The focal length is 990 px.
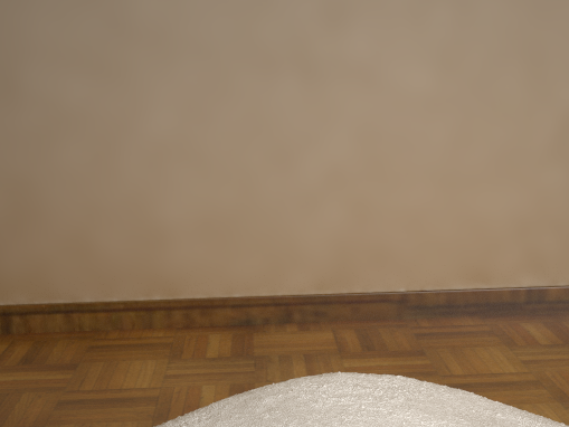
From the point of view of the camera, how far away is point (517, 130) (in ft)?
10.9

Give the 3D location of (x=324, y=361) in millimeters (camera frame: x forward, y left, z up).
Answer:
(2949, -121, -440)

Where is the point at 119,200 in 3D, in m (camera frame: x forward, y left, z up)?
(3.31, 0.55, 0.04)

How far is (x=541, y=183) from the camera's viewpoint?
336 cm

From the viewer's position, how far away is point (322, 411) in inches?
41.6

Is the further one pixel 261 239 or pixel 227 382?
pixel 261 239

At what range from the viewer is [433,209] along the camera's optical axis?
3360 mm

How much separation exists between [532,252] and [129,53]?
1.53m

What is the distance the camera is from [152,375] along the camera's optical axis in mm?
2871

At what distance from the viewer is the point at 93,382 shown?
2.81m

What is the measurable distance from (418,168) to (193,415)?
2.28 metres

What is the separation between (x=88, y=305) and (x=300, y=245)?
0.74 m

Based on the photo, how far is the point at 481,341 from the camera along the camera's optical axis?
3.11 meters

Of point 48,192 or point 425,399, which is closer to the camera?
point 425,399

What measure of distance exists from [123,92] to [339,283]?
0.97 meters

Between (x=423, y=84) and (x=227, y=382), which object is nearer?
(x=227, y=382)

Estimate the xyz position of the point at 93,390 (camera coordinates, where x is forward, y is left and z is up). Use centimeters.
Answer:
(275, 52, -48)

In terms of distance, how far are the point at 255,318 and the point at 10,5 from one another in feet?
4.28

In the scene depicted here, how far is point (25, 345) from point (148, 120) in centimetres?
82

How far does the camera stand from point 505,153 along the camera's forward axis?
3.34 metres

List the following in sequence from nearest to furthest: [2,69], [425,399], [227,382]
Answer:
[425,399] → [227,382] → [2,69]

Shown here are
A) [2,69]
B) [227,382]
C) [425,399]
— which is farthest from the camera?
[2,69]

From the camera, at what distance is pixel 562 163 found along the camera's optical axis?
3355mm
